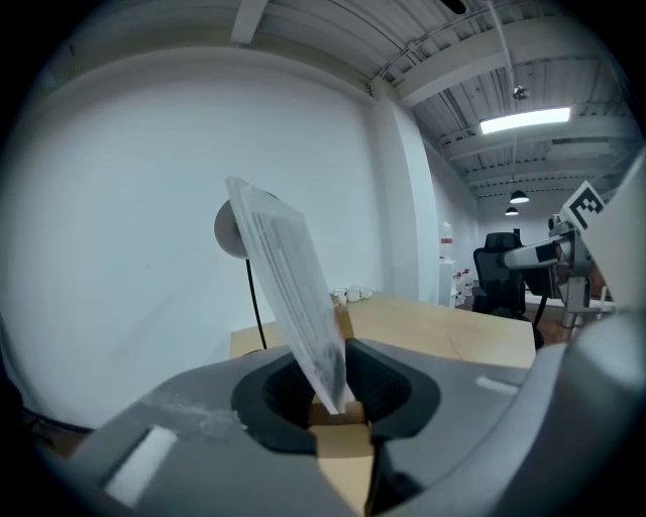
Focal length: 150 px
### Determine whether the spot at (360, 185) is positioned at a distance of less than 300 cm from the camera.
yes

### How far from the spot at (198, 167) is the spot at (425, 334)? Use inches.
49.5 in

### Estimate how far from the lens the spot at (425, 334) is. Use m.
0.501 m

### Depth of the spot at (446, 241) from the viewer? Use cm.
149.8 cm

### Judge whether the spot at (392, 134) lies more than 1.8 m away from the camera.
no

